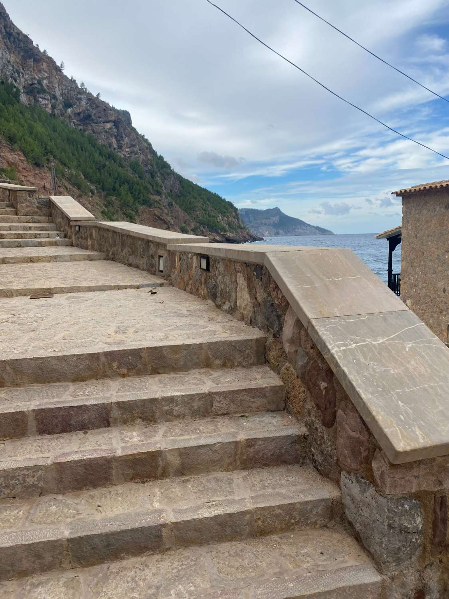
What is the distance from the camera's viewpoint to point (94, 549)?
1.66 metres

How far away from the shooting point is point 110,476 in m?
1.93

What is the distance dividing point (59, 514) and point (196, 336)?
4.23ft

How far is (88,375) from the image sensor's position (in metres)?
2.43

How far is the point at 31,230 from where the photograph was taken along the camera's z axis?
342 inches

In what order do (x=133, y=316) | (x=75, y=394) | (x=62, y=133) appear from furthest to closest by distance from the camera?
(x=62, y=133) → (x=133, y=316) → (x=75, y=394)

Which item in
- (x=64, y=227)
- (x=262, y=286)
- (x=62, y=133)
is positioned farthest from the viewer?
(x=62, y=133)

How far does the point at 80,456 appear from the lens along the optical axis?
6.24 ft

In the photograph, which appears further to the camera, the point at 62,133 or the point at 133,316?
the point at 62,133

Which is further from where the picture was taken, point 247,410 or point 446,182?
point 446,182

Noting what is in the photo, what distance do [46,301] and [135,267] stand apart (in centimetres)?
213

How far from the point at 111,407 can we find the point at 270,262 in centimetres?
121

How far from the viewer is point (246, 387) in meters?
2.34

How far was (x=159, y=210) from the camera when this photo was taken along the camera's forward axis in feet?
203

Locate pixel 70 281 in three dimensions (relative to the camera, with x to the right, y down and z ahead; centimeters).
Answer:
(-188, -22, 493)

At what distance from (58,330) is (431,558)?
257cm

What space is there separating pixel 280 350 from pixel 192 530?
3.60 feet

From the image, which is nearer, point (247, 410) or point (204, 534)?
point (204, 534)

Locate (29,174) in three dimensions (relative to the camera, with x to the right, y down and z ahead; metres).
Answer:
(-16.93, -10.84, 35.06)

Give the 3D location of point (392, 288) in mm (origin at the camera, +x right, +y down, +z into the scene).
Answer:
(6614, -415, 15844)

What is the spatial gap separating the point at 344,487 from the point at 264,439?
17.2 inches

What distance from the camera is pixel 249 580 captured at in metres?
1.58

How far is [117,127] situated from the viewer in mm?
69312
